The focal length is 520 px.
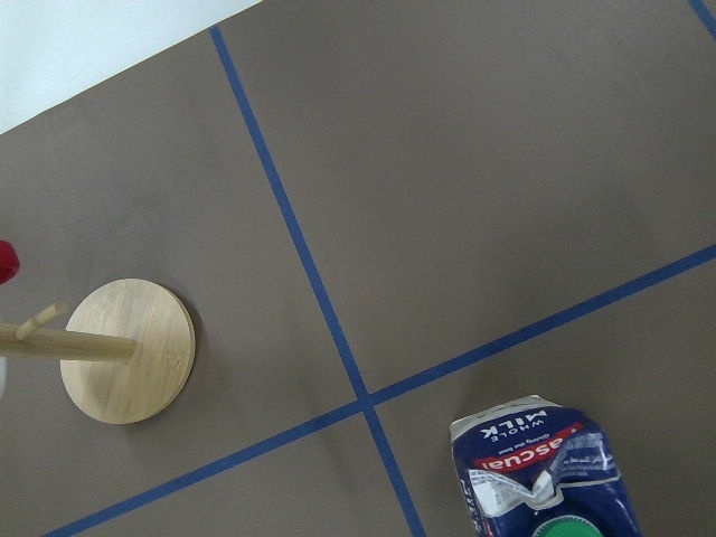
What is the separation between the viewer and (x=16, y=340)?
1.102 ft

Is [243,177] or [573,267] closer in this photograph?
[573,267]

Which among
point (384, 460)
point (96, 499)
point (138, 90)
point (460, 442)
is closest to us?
point (460, 442)

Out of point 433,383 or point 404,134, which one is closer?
point 433,383

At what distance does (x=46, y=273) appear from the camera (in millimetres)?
506

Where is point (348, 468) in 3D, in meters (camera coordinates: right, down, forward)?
(-0.008, 0.161, 0.426)

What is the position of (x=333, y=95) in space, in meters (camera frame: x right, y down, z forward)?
(-0.023, -0.166, 0.490)

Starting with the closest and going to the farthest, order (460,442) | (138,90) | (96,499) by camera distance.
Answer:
(460,442) → (96,499) → (138,90)

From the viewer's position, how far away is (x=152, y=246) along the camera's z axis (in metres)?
0.492

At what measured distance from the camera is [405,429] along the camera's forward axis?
42.4 cm

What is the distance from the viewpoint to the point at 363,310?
0.448 metres

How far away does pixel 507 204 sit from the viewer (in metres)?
0.444

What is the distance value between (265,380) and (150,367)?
0.103 m

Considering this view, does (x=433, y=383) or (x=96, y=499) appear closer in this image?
(x=433, y=383)

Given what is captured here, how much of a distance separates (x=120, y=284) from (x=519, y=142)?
1.244 feet

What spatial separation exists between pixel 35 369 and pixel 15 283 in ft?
0.295

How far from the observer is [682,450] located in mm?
388

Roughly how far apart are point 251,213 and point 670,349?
1.209 feet

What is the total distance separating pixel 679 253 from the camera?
16.29 inches

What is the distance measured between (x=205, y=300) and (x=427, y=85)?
282 millimetres

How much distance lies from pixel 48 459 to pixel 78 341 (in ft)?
0.511

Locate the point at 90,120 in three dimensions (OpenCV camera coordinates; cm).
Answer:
(-27.4, -15.5, 53.1)

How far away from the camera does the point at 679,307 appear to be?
16.01 inches
